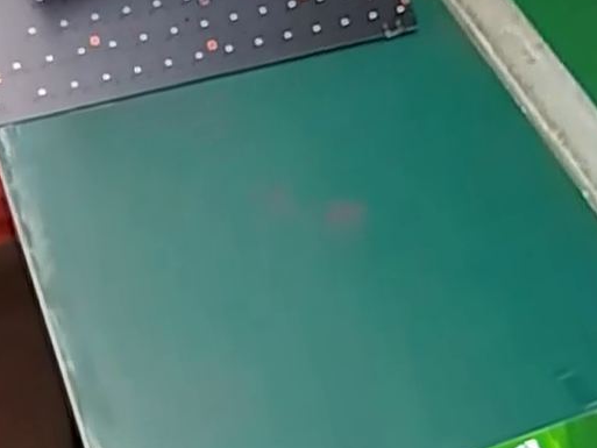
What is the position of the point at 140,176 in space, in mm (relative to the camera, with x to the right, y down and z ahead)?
(-91, -28, 505)

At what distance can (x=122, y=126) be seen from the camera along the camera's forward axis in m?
0.499

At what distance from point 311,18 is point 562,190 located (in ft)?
0.574

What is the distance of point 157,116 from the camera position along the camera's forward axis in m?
0.505

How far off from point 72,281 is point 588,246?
0.290 metres

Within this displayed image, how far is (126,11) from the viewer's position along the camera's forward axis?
1.687ft

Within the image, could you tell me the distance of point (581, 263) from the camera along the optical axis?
0.508 metres

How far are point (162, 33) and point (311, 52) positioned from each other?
0.301ft

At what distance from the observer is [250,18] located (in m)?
0.541

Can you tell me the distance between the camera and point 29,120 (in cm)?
48.3

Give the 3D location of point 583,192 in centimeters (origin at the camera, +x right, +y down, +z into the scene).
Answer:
(15.3, -1.7, 52.7)

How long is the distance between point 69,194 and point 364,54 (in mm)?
199

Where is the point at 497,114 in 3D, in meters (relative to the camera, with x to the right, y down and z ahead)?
(0.112, -0.064, 0.547)

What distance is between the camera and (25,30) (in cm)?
49.3

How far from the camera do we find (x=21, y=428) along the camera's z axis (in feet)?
2.684

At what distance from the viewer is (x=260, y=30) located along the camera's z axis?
1.773ft
